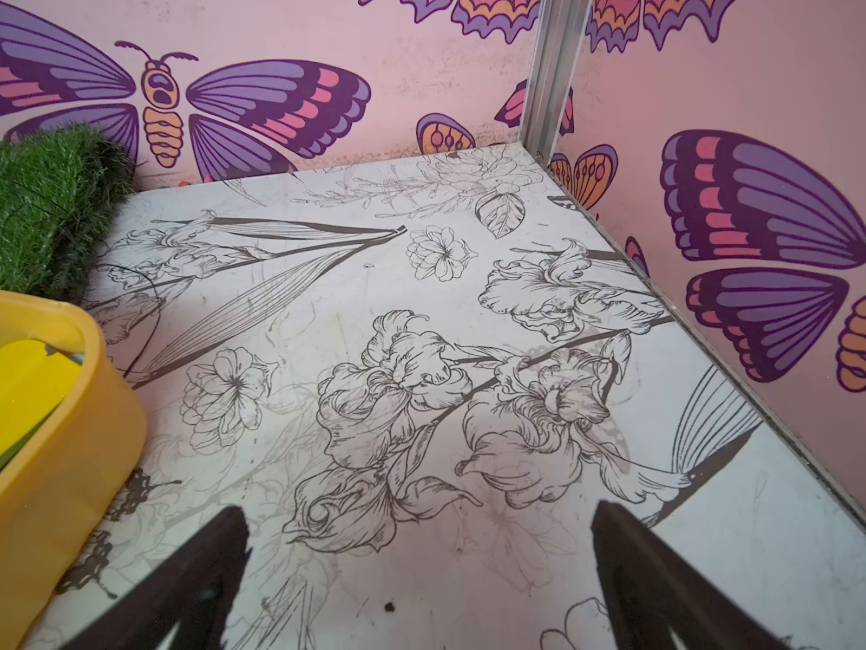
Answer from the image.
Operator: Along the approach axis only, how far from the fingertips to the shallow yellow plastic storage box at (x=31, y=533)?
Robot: 0.027 meters
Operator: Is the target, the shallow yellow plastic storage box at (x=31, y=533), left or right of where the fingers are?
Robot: left
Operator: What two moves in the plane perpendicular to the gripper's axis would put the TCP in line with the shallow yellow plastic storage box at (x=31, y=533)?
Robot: left by 0.150 meters / down by 0.043 meters
